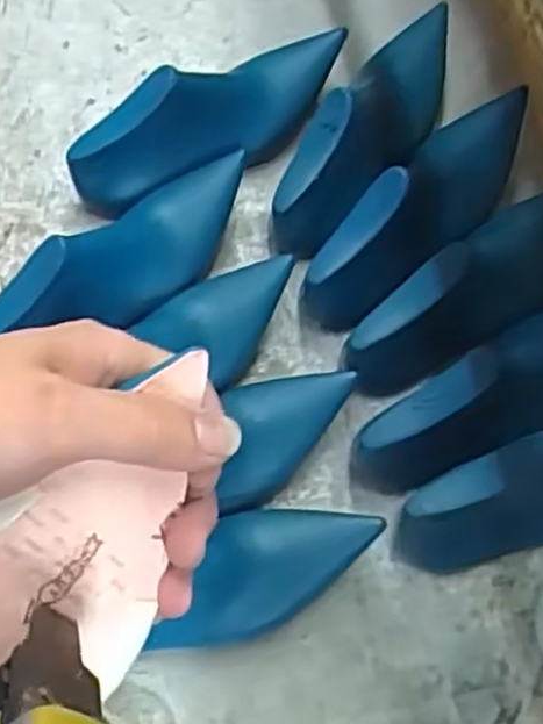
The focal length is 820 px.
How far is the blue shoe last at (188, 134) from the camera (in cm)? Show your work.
Edges: (66, 158), (337, 57)
Real span: about 23.8 cm
Span in pixels = sqrt((337 - 66)^2 + (158 - 57)^2) = 289 px
Distance from the camera = focal length * real span / span in pixels = 820 * 23.8 / 289 = 67.5 cm
